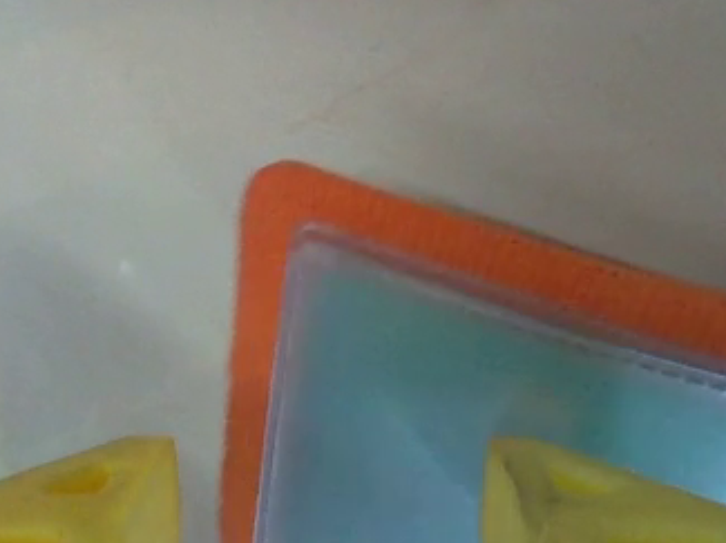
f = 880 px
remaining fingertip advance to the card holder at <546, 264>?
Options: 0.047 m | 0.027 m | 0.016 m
0.027 m

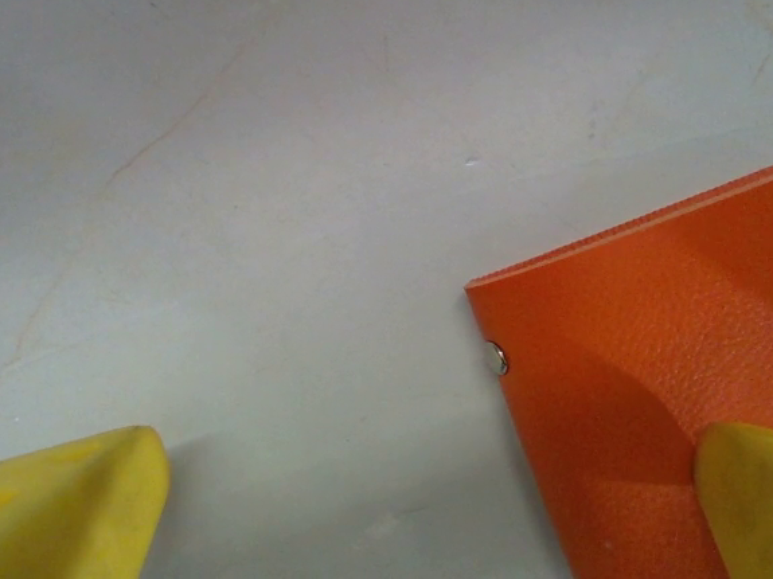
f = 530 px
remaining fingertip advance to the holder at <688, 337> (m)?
0.007 m

